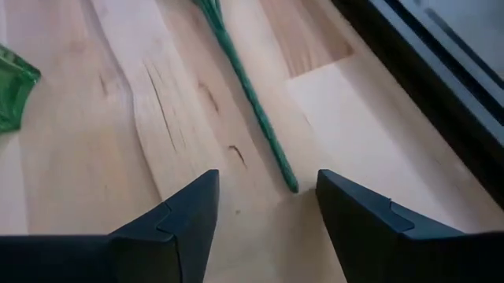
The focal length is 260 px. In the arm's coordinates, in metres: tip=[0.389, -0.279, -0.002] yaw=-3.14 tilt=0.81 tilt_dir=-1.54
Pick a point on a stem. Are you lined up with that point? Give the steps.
Stem: at (251, 93)
Going straight down, the gripper lands at: (274, 185)
Error right in the image ≈ -0.011 m
Error up in the image ≈ 0.046 m
Image right, in the arm's axes = (cos(yaw), sin(yaw)) = (cos(-3.14), sin(-3.14)) = (-1.000, -0.002)
Image up, in the arm's axes = (-sin(yaw), cos(yaw)) = (0.002, -1.000)
Move = error right × image right + error up × image up = -0.011 × (-1.000, -0.002) + 0.046 × (0.002, -1.000) = (0.011, -0.046) m
Goal = tip + move = (0.389, -0.279) + (0.011, -0.046) = (0.400, -0.325) m
Distance to move = √(0.011² + (-0.046)²) = 0.047 m
Lined up (within 0.02 m)? 0.047 ≥ 0.02, so no
